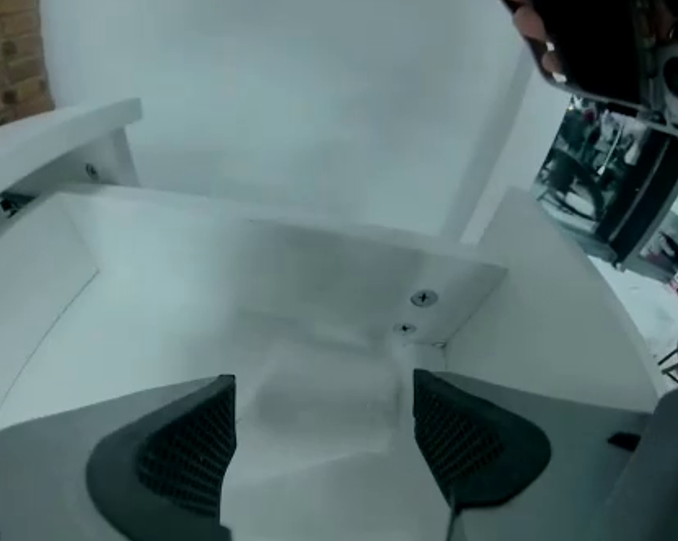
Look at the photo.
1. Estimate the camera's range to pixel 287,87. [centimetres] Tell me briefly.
In camera coordinates, pixel 287,87 has a depth of 33.3cm.
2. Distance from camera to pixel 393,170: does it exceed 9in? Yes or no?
Yes.
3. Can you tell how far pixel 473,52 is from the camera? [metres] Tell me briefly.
Pixel 473,52 sits 0.271m from the camera.
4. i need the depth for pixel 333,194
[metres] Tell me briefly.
Pixel 333,194 lies at roughly 0.455m from the camera.
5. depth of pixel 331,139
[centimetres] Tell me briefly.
Relative to the camera, pixel 331,139 sits at a depth of 38.4cm.
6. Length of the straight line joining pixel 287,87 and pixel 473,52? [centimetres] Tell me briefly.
Between pixel 287,87 and pixel 473,52, the distance is 29.8cm.
